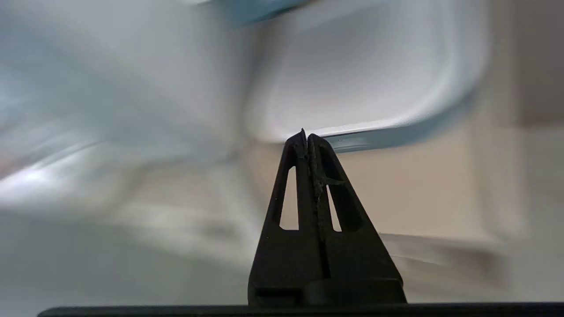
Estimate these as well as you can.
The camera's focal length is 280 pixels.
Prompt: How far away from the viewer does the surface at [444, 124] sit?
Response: 15.0 inches.

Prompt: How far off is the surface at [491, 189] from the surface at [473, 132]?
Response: 3.1 inches.

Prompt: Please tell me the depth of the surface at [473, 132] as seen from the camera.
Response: 14.1 inches.

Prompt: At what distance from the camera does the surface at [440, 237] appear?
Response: 13.0 inches.

